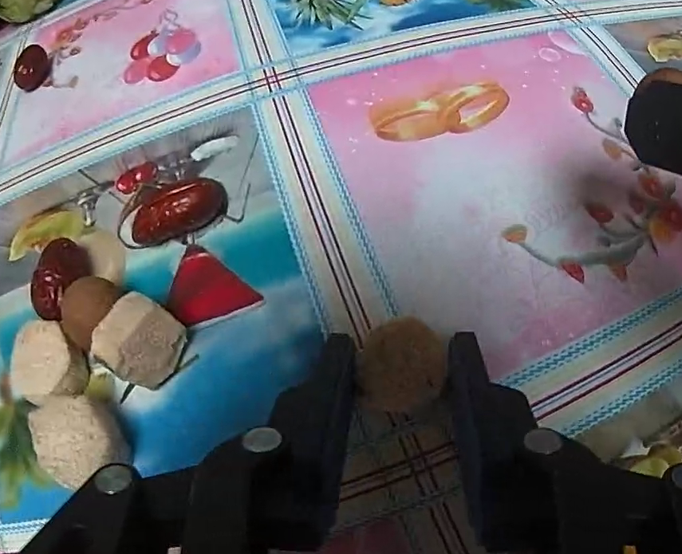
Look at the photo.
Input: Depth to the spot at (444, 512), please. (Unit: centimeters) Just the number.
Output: 11
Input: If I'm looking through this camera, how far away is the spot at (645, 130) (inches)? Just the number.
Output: 3
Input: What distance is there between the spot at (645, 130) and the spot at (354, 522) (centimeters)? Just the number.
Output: 11
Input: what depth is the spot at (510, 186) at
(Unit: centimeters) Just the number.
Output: 15
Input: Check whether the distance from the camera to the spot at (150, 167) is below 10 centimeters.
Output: no
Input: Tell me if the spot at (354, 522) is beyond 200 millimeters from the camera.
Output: no
